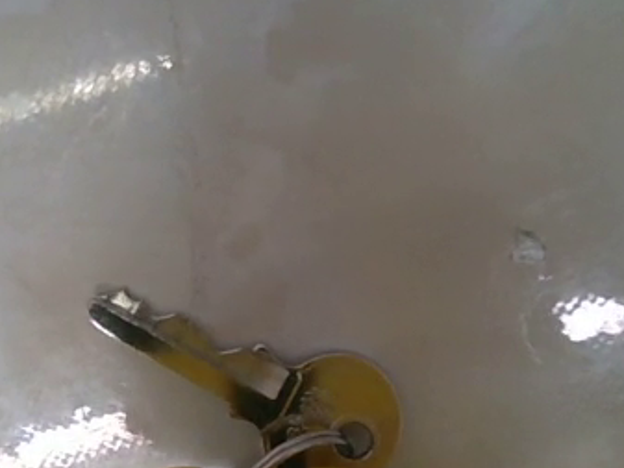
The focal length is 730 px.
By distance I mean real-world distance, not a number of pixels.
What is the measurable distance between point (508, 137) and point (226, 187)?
0.03 m

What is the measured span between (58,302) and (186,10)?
0.04 metres

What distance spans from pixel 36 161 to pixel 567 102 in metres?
0.06

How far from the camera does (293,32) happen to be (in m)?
0.08

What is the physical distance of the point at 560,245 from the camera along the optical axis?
0.290 feet

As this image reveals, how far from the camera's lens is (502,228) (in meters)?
0.09

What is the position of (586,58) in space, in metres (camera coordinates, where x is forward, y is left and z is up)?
(0.081, -0.030, 0.019)

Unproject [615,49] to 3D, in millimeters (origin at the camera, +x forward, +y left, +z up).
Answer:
(81, -33, 20)

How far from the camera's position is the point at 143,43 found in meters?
0.08

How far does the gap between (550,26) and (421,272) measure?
31mm

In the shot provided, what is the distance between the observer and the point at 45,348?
0.313ft

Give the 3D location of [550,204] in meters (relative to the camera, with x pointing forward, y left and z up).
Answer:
(0.087, -0.027, 0.003)

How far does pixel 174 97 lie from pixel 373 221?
0.091 feet

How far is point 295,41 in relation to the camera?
8.1cm

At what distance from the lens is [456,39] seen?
81 millimetres

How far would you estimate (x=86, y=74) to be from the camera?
0.08 metres

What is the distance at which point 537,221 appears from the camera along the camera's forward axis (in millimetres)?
87

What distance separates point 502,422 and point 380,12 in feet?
0.18
